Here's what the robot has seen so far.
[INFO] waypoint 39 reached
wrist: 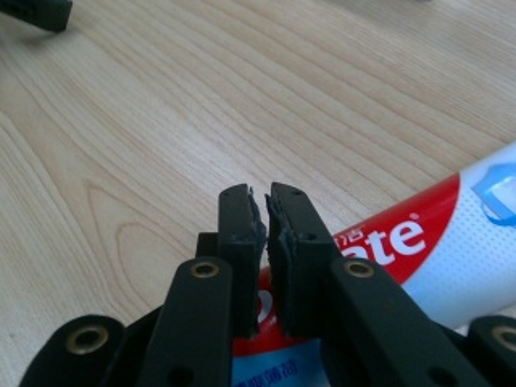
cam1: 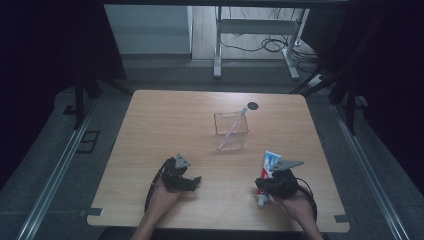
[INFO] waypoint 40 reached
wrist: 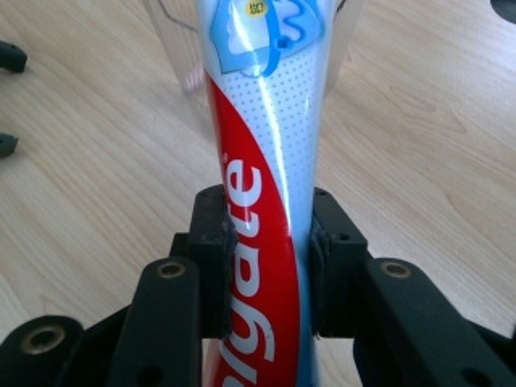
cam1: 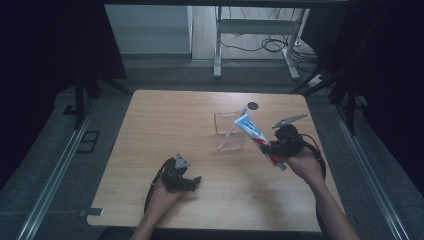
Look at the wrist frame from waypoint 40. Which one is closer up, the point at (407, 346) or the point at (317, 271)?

the point at (407, 346)

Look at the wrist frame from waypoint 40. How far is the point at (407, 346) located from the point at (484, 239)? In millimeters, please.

approx 217 millimeters

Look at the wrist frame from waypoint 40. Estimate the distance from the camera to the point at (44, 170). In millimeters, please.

It's 257 millimeters away.

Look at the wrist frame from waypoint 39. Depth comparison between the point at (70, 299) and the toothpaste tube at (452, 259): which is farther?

The farther one is the point at (70, 299).

